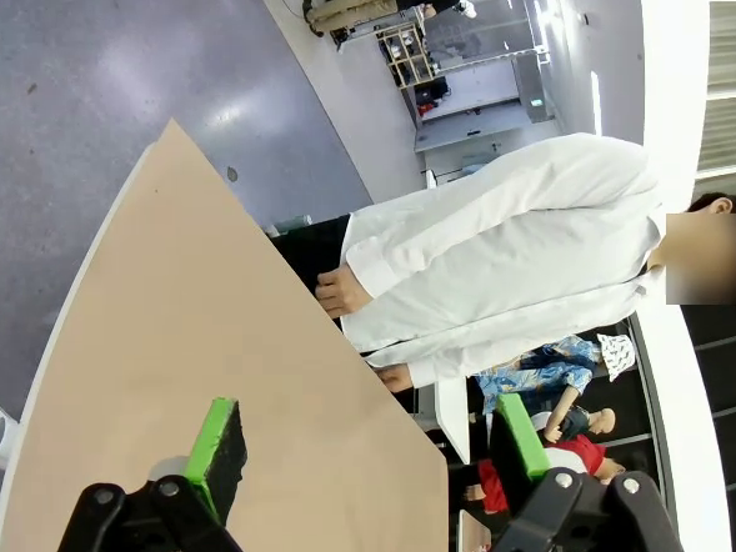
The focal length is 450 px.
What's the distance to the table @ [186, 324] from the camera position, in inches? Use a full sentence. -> In this image, the depth of the table @ [186, 324] is roughly 14.4 in.
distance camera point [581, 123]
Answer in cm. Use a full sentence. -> Point [581, 123] sits 488.6 cm from the camera.
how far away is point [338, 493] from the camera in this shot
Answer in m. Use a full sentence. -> From the viewpoint of this photo, point [338, 493] is 0.561 m away.
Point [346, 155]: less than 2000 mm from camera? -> no
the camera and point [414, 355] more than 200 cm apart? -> no
